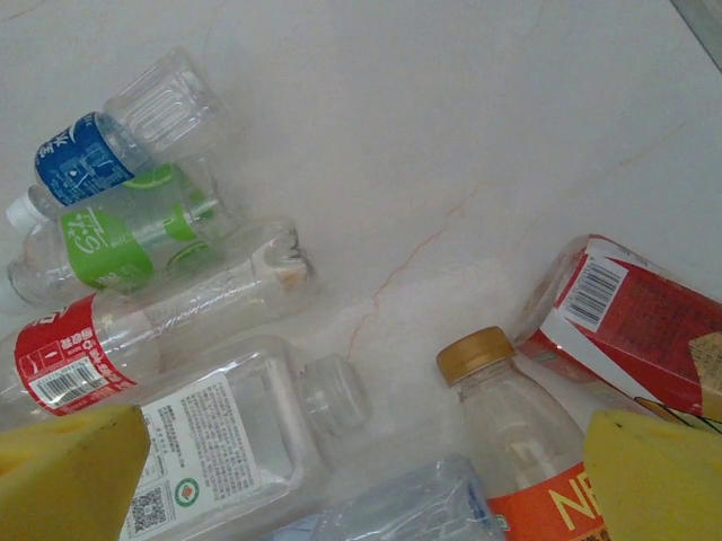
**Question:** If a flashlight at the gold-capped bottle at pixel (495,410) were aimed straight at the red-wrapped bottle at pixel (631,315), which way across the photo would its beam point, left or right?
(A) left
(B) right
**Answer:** (B)

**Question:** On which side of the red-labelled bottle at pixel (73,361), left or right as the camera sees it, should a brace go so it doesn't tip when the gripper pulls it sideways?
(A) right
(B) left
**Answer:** (A)

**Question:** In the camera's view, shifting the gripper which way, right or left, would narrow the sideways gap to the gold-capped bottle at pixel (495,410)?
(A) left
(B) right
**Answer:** (B)

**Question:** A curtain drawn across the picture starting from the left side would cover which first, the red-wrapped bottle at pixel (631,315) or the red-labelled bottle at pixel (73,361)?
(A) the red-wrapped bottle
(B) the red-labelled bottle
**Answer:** (B)

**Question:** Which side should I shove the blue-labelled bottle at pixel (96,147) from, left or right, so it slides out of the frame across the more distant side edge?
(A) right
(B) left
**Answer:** (B)

